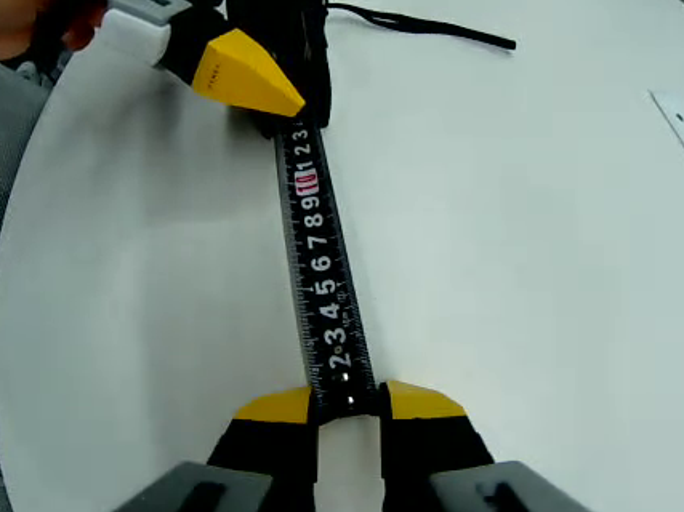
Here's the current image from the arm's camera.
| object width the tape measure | 2 centimeters. |
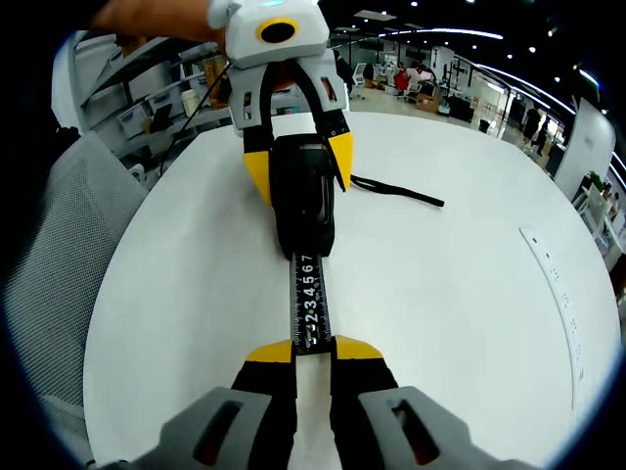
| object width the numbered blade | 2 centimeters. |
